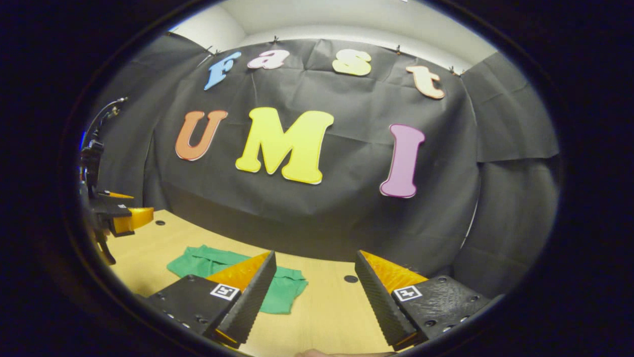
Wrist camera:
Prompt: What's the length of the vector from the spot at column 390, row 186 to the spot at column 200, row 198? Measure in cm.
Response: I get 77.6 cm.

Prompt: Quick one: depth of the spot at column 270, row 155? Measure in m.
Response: Close to 0.589 m.

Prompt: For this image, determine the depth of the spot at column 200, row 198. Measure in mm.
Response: 569 mm.

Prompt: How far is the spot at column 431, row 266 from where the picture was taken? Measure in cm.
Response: Maybe 46.5 cm.

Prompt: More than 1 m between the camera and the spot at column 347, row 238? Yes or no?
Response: no

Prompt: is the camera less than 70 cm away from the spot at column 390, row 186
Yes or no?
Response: yes

